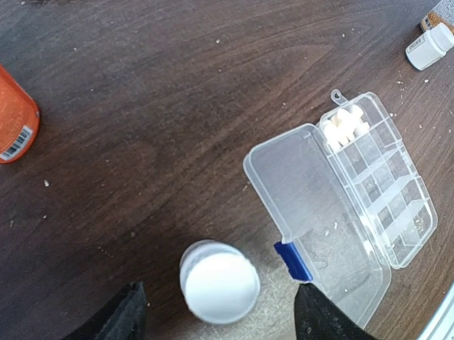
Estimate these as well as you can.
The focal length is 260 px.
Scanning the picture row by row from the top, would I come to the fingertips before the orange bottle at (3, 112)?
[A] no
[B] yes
[A]
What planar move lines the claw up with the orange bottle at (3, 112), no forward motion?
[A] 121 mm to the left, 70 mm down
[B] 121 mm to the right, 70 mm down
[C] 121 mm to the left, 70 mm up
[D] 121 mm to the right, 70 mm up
[C]
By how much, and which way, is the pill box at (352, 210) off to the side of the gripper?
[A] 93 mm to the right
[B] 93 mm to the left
[A]
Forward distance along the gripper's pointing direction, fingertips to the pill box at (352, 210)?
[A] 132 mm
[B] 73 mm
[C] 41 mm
[B]
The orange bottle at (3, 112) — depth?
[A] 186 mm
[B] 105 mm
[B]
